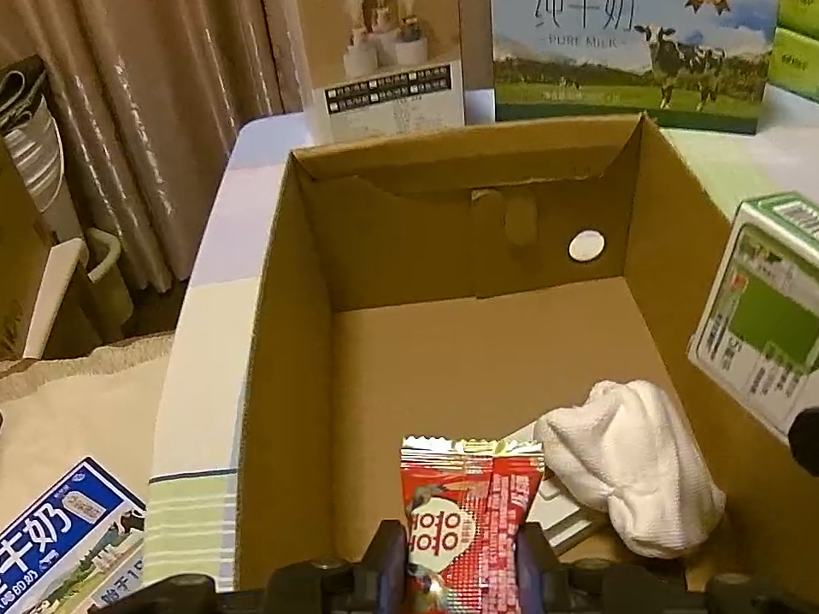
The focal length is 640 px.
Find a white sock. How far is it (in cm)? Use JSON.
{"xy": [632, 471], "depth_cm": 27.3}
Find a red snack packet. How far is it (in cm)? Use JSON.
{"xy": [469, 531], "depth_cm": 15.4}
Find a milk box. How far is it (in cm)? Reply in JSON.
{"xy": [627, 61], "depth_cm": 53.8}
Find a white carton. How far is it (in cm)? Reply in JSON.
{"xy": [380, 53], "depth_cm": 47.1}
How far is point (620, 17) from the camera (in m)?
0.504
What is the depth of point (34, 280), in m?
1.029
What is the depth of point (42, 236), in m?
1.098
